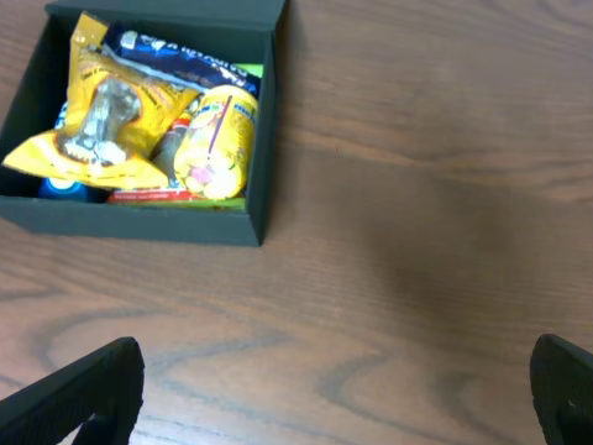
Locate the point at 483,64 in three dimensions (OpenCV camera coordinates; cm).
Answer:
(21.4, -18.0, 43.7)

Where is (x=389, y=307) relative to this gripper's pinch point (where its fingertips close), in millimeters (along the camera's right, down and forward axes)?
(73, 39, 248)

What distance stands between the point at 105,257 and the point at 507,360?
1.170 feet

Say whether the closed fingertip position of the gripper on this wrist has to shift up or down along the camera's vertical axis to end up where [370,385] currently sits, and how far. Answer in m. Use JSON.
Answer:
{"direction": "down", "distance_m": 0.097}

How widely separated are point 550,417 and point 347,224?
0.292 metres

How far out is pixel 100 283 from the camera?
35.5 centimetres

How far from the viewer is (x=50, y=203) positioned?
0.312 meters

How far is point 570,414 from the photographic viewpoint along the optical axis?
0.075m

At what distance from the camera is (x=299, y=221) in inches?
14.67

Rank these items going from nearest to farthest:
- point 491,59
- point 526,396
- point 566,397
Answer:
point 566,397, point 526,396, point 491,59

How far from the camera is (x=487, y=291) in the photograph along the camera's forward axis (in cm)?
34.5

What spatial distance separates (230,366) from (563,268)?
1.021 ft

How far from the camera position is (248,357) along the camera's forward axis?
0.331 m

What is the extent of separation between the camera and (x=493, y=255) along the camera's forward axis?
0.357 m

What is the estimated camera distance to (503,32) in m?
0.454

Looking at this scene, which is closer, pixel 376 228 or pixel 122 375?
pixel 122 375

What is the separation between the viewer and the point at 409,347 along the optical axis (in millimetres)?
330

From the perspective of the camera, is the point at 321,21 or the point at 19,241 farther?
the point at 321,21

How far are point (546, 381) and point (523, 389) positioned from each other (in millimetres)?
287

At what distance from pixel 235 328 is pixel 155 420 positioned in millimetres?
89

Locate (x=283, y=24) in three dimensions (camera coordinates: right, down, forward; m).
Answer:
(-0.014, -0.228, 0.460)

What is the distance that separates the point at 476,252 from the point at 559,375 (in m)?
0.301

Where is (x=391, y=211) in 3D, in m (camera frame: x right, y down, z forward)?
(0.090, -0.010, 0.374)

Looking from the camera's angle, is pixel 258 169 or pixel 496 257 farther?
pixel 496 257

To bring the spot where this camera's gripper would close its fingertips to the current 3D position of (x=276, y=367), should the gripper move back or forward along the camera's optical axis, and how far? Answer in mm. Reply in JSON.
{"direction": "forward", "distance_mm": 233}

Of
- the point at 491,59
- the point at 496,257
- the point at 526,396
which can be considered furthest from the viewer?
the point at 491,59

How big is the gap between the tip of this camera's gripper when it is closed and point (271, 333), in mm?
251
